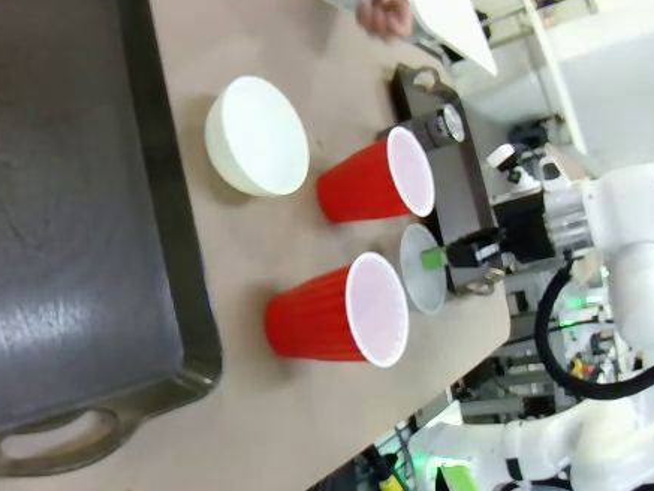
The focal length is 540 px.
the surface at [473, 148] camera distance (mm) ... 1043
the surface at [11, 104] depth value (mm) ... 335
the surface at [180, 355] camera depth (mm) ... 420
